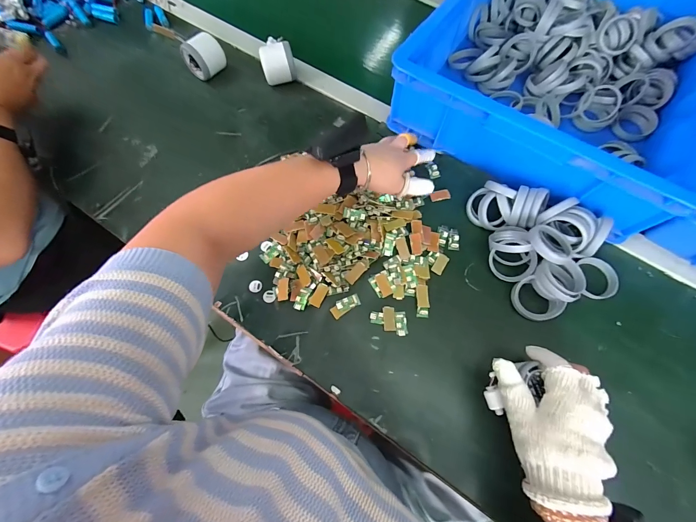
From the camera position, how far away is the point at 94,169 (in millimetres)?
498

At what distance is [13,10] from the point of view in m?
0.662

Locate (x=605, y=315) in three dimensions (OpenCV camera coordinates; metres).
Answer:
(0.354, 0.075, 0.414)

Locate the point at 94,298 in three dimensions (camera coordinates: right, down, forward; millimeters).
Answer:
(-168, 25, 199)

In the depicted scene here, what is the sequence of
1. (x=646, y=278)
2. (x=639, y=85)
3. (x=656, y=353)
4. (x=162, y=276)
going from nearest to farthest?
(x=162, y=276), (x=656, y=353), (x=646, y=278), (x=639, y=85)

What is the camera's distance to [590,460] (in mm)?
269

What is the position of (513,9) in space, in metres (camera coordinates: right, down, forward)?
(0.317, -0.482, 0.575)

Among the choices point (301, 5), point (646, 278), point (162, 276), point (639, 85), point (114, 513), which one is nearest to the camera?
point (114, 513)

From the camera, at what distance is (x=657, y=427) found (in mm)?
369

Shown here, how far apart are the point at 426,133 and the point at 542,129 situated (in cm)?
17.2

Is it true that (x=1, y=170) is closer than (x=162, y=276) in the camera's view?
No

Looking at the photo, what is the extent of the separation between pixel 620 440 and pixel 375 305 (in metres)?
0.342

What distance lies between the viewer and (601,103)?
53.5 cm

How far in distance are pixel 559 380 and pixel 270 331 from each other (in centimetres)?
32.9

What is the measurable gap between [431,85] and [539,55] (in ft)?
1.030

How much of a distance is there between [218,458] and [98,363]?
9.4cm

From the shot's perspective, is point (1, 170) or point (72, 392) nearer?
point (72, 392)

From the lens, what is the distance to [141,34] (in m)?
0.673

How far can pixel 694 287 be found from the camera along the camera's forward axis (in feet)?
1.453

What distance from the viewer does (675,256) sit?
0.440 metres

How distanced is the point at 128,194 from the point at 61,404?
0.419 m

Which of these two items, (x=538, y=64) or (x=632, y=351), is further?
(x=538, y=64)

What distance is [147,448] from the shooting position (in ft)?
0.528
